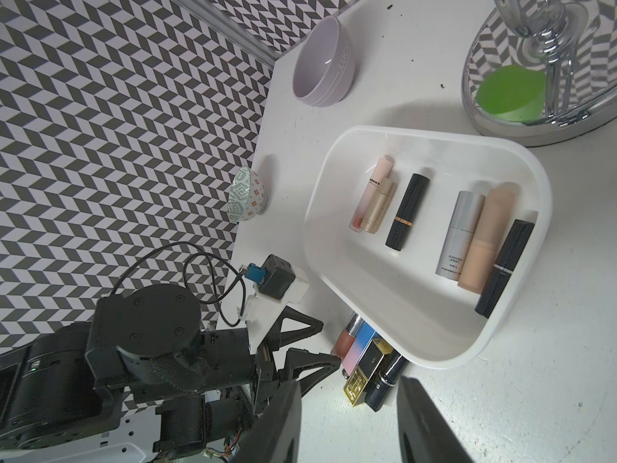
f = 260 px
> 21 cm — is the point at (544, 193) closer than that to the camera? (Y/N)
Y
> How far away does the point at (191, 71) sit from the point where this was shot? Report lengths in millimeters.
651
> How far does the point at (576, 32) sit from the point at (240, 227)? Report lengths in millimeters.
625
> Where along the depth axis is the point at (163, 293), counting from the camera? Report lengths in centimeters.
22
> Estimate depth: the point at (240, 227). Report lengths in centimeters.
67
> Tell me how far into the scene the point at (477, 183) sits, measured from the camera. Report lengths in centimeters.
23
